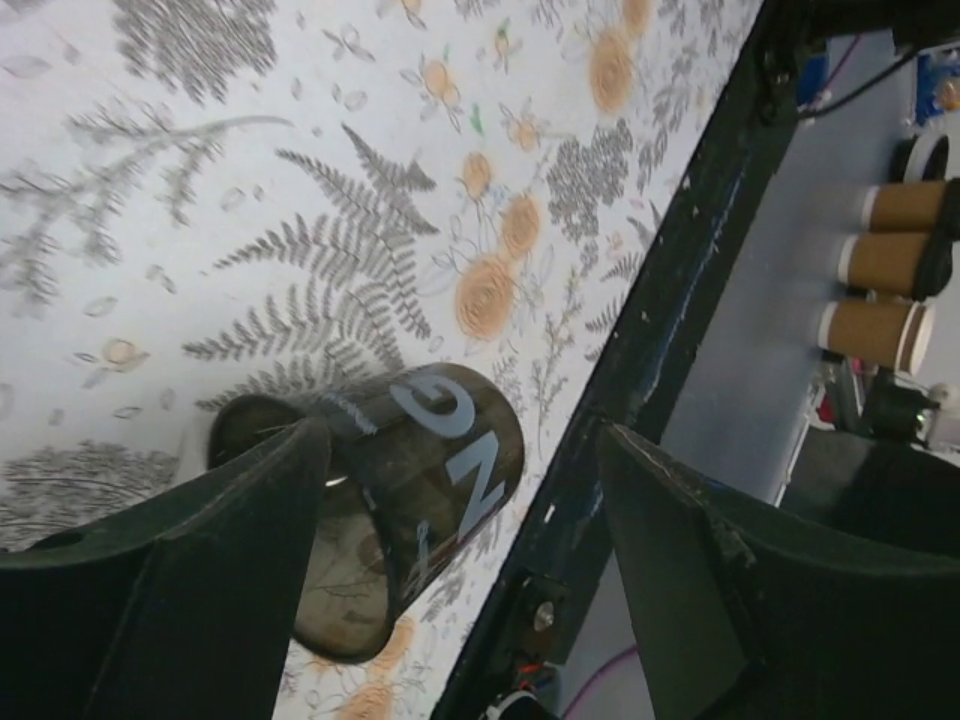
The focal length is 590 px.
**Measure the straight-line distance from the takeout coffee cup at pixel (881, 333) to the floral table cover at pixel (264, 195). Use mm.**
766

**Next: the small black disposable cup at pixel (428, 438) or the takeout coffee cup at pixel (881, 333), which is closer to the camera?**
small black disposable cup

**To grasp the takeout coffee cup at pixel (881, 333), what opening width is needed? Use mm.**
74

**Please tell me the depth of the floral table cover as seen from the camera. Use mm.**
197

